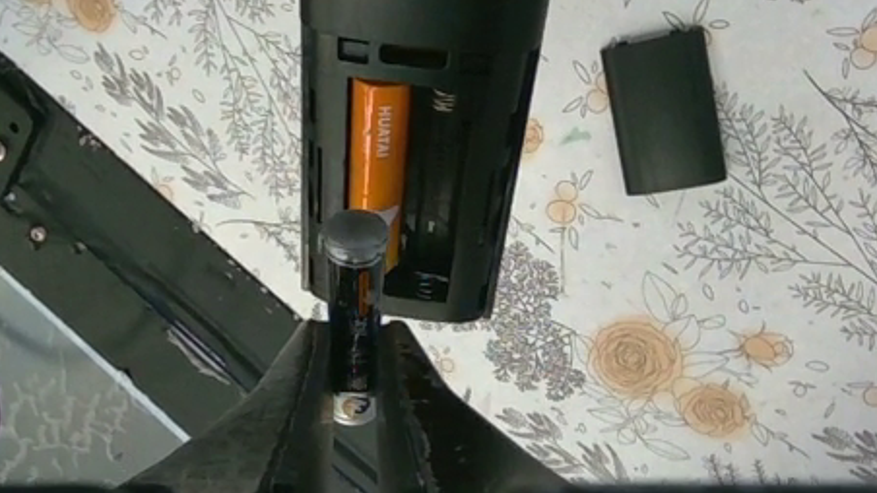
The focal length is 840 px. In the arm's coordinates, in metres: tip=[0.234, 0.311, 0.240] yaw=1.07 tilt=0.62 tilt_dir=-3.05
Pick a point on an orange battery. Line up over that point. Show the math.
Orange battery: at (377, 96)
Spot straight below the gripper: (389, 292)
Gap right in the image ≈ 0.001 m
Gap up in the image ≈ 0.040 m
Image right, in the arm's axes = (cos(yaw), sin(yaw)) = (cos(1.07), sin(1.07)) = (0.480, 0.877)
Image up, in the arm's axes = (-sin(yaw), cos(yaw)) = (-0.877, 0.480)
Move = gap right × image right + gap up × image up = 0.001 × (0.480, 0.877) + 0.040 × (-0.877, 0.480) = (-0.035, 0.020) m
New position = tip + move = (0.234, 0.311) + (-0.035, 0.020) = (0.199, 0.331) m
Length of the move = √((-0.035)² + 0.020²) = 0.040 m
Lined up before moving (within 0.02 m)? 0.040 ≥ 0.02, so no
